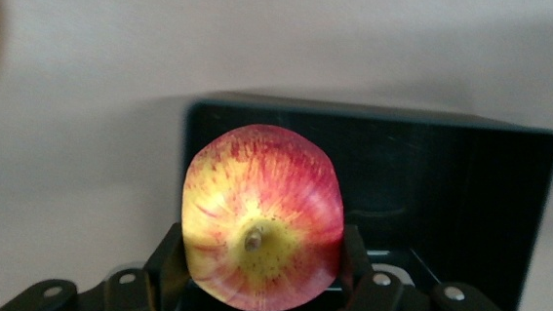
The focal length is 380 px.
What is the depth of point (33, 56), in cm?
35.0
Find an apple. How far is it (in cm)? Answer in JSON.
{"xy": [261, 217], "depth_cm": 13.7}
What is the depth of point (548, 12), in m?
0.406
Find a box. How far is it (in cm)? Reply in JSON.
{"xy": [442, 166], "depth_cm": 42.4}
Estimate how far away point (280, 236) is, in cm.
13.8
